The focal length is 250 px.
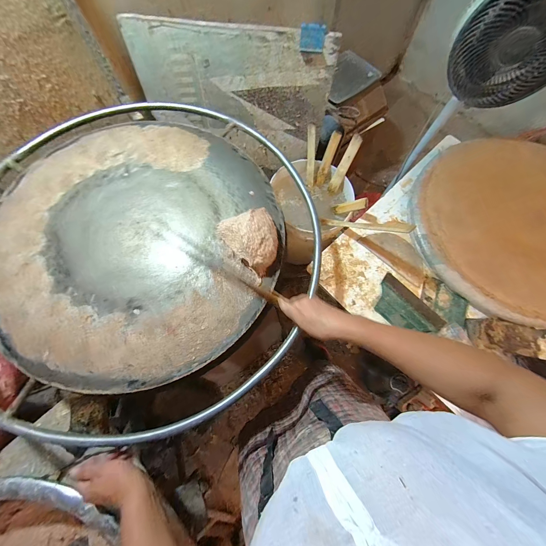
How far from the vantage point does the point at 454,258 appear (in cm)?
74.3

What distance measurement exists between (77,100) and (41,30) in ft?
0.527

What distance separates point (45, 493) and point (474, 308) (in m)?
1.045

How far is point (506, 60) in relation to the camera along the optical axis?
27.13 inches

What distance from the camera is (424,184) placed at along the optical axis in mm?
814

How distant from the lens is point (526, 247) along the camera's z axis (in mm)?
752

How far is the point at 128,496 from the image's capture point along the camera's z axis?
0.377 metres

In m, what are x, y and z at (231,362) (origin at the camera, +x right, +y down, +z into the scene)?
(-0.205, 0.444, 1.238)

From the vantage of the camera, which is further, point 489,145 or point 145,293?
point 489,145

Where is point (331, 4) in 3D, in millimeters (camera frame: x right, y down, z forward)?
(248, -1148, 1072)

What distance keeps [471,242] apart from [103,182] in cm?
101.0

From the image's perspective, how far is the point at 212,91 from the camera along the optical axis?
0.815 m

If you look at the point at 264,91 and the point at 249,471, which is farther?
the point at 264,91

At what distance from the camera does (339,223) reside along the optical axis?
0.770 metres

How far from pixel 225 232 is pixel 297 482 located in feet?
1.441

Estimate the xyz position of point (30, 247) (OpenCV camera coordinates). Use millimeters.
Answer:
(-508, -53, 523)

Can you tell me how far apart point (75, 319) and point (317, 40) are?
0.914m

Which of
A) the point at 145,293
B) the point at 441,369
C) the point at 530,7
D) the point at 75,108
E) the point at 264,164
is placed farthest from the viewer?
the point at 264,164

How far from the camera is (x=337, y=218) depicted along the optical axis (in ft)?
2.801

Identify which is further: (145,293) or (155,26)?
(155,26)

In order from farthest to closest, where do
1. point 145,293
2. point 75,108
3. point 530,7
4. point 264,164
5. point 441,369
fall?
point 264,164 > point 75,108 > point 530,7 > point 145,293 > point 441,369

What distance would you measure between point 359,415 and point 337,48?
94.5cm

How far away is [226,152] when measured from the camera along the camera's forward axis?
0.639m
